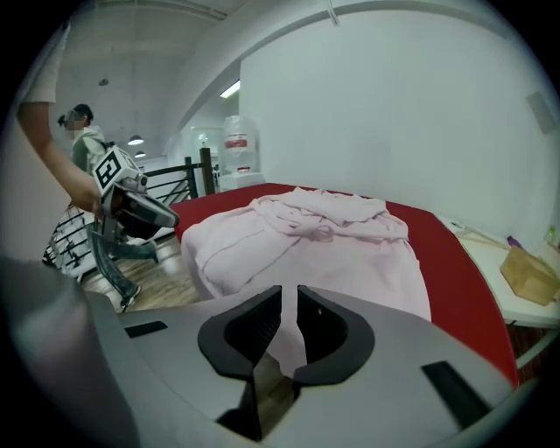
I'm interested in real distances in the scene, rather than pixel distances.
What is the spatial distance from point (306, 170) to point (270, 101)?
66.2 centimetres

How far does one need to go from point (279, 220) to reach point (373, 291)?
0.874 ft

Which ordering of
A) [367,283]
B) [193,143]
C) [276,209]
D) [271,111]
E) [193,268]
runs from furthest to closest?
1. [193,143]
2. [271,111]
3. [276,209]
4. [193,268]
5. [367,283]

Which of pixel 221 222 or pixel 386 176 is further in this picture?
pixel 386 176

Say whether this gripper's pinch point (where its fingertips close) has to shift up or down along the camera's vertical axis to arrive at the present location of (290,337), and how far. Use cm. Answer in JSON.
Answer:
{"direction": "down", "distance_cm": 7.4}

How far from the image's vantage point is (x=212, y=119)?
3.195 m

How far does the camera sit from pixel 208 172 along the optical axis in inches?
81.49

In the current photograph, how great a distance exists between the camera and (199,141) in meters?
3.339

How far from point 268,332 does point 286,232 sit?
22.6 cm

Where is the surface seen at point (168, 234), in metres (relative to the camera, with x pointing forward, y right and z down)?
(1.818, -1.987, 0.213)

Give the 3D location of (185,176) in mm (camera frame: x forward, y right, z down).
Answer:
(2356, -2147, -986)

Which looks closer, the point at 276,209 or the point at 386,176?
the point at 276,209

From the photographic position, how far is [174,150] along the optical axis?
3429mm

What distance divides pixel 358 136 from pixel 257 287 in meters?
0.850

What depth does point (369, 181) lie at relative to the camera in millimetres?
661

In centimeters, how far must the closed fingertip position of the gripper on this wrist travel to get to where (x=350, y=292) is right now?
10.9

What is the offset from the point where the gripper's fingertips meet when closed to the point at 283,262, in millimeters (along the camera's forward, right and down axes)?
(110, 3, 13)

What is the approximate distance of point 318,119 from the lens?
70.6 centimetres

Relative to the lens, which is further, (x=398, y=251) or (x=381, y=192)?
(x=381, y=192)

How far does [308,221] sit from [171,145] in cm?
548.9

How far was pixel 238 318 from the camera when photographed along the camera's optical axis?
2.44 inches

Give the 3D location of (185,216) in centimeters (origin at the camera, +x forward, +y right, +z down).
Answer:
(42.8, -37.2, -2.2)

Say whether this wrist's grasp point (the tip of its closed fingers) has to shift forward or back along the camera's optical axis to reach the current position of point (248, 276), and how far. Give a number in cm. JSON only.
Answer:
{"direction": "forward", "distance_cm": 7.5}

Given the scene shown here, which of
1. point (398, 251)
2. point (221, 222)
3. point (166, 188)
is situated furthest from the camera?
point (166, 188)

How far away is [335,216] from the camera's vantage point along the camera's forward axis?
354 mm

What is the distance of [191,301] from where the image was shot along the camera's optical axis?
0.866 m

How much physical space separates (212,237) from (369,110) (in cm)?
92.3
